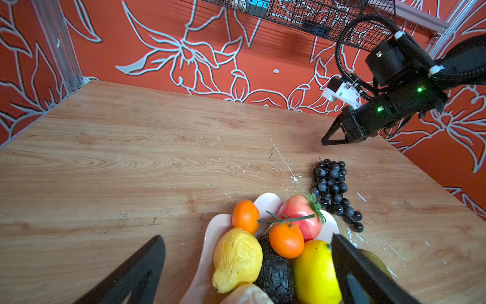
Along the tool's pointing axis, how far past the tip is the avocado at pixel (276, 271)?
5.6 cm from the fingertips.

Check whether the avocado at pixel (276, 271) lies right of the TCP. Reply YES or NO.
YES

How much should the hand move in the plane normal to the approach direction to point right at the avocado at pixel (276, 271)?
Shift 3.6 cm to the right and 12.5 cm down.

